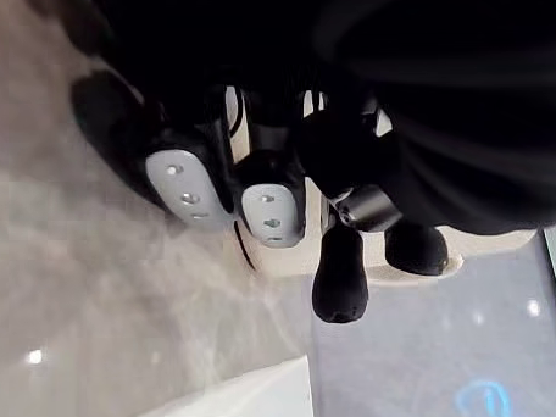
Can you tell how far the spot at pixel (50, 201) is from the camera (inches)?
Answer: roughly 3.2 inches
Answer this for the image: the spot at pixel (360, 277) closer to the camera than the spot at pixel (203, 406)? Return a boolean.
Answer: true
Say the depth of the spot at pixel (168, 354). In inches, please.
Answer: roughly 4.5 inches
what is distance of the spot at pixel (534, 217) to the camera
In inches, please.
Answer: roughly 2.8 inches
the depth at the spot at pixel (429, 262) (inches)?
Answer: roughly 3.5 inches
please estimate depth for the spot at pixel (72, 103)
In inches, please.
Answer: roughly 3.5 inches
